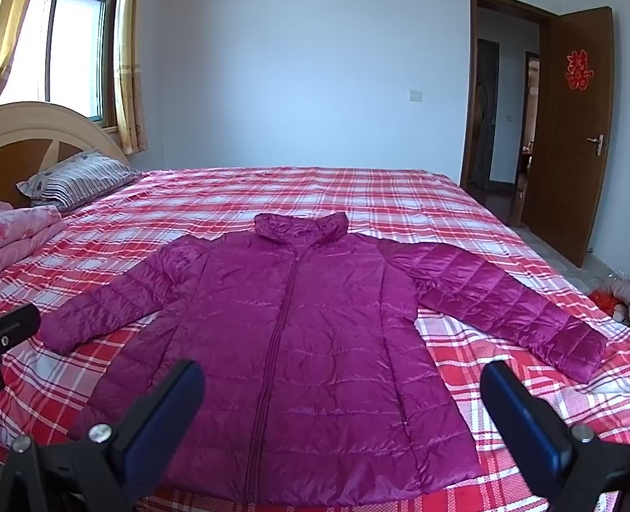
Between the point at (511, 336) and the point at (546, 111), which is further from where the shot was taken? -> the point at (546, 111)
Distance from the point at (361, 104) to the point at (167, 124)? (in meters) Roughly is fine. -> roughly 1.6m
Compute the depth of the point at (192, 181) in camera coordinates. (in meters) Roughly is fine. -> roughly 1.4m
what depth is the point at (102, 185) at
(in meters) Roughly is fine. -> roughly 1.3m
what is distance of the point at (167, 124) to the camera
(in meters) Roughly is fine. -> roughly 2.4m
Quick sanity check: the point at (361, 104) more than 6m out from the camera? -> no
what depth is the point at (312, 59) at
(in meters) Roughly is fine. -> roughly 2.2m
